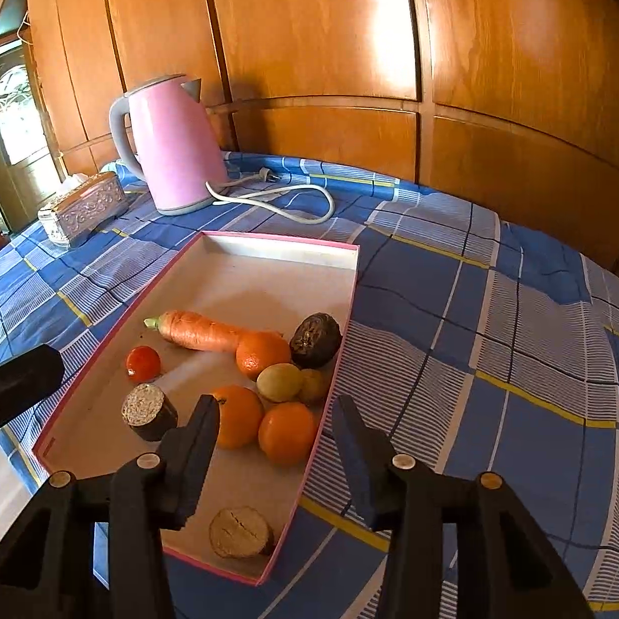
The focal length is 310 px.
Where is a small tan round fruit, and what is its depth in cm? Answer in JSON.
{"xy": [280, 380], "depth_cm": 19.1}
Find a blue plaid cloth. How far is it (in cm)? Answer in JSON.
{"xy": [497, 351], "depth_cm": 22.6}
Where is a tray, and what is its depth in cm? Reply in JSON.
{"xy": [249, 280], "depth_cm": 32.1}
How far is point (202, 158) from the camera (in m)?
0.451
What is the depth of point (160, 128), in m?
0.397
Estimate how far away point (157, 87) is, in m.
0.349
